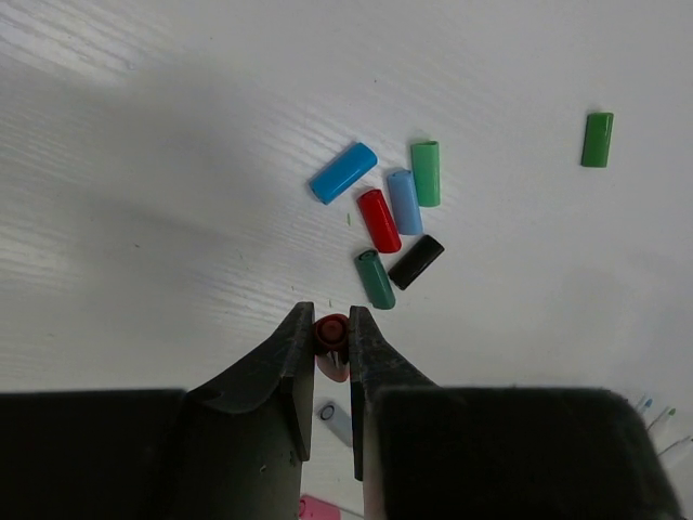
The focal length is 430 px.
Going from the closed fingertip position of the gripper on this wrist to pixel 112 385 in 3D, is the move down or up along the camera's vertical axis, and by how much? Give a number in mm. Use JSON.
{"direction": "down", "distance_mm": 35}

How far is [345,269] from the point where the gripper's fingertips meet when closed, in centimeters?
6.0

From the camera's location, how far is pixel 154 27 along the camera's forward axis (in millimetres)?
145

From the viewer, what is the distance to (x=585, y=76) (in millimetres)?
228

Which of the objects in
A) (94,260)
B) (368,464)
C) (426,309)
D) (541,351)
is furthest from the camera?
(541,351)

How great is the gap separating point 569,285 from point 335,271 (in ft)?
0.562

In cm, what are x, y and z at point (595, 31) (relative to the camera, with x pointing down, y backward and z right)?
(-12.3, -22.1, 12.9)

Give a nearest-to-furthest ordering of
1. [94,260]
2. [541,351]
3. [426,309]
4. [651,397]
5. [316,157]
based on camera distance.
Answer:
[94,260] → [316,157] → [426,309] → [541,351] → [651,397]

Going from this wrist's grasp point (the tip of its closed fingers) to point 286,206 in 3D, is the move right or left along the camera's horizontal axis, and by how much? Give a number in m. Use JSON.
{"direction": "left", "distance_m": 0.022}

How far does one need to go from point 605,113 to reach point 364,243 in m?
0.158

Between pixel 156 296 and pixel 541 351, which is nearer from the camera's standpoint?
pixel 156 296

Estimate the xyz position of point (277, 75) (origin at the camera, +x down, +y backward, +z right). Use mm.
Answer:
(-75, -166, -28)

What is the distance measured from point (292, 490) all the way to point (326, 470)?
180 mm

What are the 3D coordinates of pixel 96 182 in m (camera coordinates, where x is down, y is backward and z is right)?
(-0.030, -0.153, -0.092)

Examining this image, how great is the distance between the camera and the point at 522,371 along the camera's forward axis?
29.1cm

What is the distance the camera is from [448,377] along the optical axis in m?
0.263

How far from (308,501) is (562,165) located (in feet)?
0.805

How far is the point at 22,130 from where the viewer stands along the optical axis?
0.140 metres

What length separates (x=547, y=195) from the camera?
0.246 meters

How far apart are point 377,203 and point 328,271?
0.040 m

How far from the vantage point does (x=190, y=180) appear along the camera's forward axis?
6.53 inches

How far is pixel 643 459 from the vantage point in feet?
0.100

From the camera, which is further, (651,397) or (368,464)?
(651,397)

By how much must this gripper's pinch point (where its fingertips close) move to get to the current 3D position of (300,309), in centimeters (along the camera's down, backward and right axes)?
(-0.3, 1.5, -1.0)

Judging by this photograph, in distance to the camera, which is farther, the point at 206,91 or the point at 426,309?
the point at 426,309

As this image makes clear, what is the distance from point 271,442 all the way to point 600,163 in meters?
0.253

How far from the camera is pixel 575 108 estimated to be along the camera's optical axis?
0.233m
